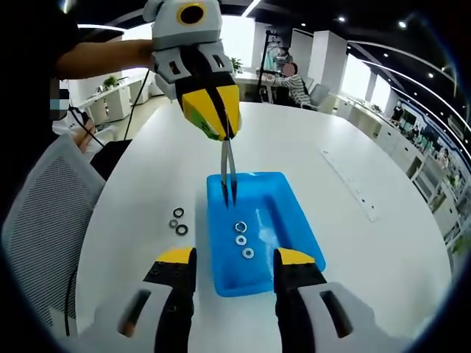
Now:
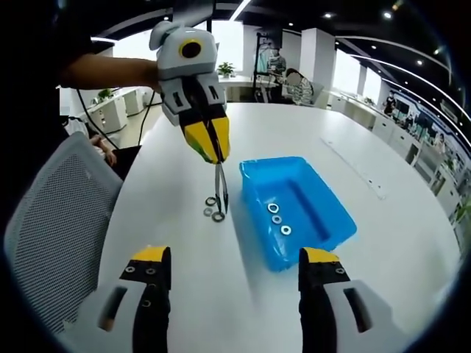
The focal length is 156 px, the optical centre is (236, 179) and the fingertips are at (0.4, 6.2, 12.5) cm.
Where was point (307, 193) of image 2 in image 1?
[281, 212]
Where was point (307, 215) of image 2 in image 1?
[277, 238]
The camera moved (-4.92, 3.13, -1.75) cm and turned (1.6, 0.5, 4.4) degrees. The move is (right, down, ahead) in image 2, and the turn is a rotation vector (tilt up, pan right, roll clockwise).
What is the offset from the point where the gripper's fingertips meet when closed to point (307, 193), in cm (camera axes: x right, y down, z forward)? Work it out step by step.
Same point in image 1: (281, 212)
Lens distortion: too large to triangulate
Estimated depth ≈ 25.4 cm
Right of the camera ≈ 12.4 cm
Down from the camera ≈ 2.4 cm
Offset = (right, down, depth) - fingertips = (12.4, 2.4, 25.4) - (0.4, 6.2, 12.5) = (12.0, -3.8, 12.9) cm
Would the fingertips close on that exact spot? no
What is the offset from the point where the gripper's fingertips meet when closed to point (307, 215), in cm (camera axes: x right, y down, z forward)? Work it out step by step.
Same point in image 1: (277, 238)
Lens distortion: too large to triangulate
Estimated depth ≈ 23.1 cm
Right of the camera ≈ 11.5 cm
Down from the camera ≈ 5.9 cm
Offset = (right, down, depth) - fingertips = (11.5, 5.9, 23.1) - (0.4, 6.2, 12.5) = (11.1, -0.3, 10.6) cm
Would the fingertips close on that exact spot? no
